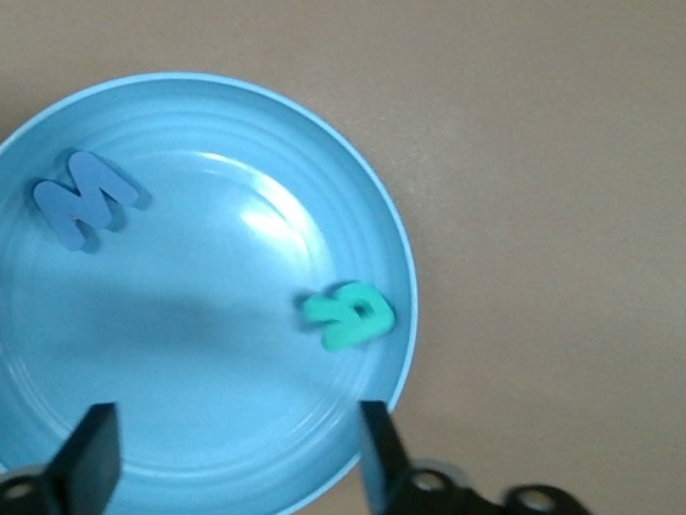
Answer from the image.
Answer down or up: on screen, which way is the blue plate at (172, 320) from the blue letter at (63, 208)?
=> down
To get to the blue plate at (172, 320), must the blue letter at (63, 208) move right or left in the picture?
=> right
In the direction the gripper is pointing, would moving 6cm leave the fingertips short of the blue plate at (172, 320)? Reply YES or NO.
=> YES
